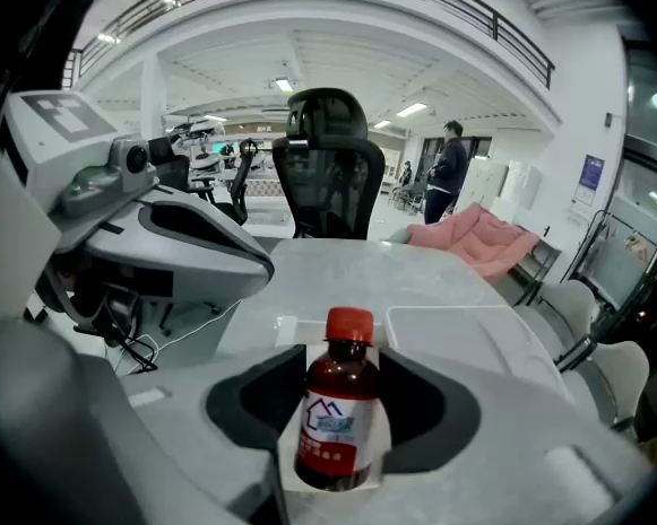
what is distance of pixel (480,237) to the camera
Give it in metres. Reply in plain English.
Looking through the camera, pixel (480,237) is about 1.038 m away.
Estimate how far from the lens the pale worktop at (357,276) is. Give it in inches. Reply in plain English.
In this image, the depth of the pale worktop at (357,276) is roughly 15.9 in.
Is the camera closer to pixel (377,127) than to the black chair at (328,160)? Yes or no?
No
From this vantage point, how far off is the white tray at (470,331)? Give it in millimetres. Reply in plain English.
The camera sees the white tray at (470,331) at a depth of 190 mm.
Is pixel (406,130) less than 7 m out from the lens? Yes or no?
Yes
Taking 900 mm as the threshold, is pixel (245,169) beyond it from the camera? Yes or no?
Yes
